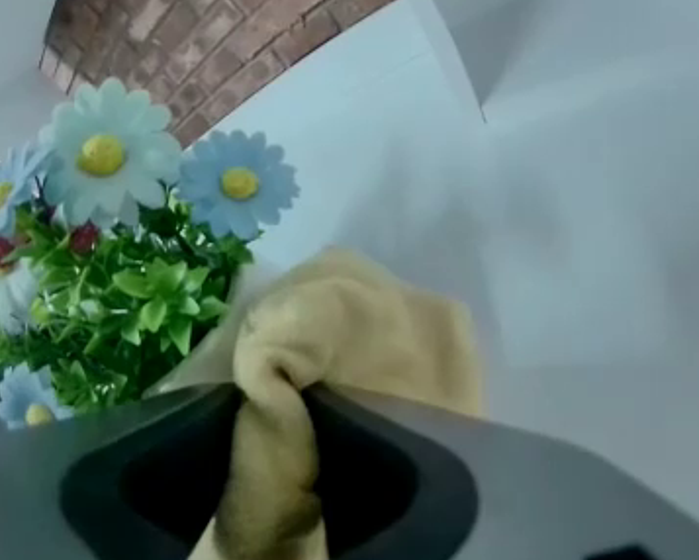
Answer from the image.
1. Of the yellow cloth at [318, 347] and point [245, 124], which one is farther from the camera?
point [245, 124]
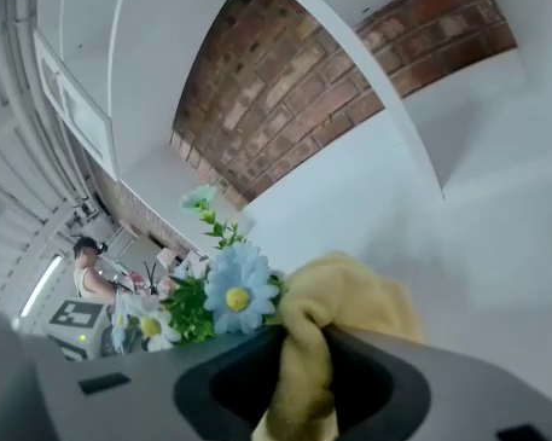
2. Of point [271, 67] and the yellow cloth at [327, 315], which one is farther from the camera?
point [271, 67]
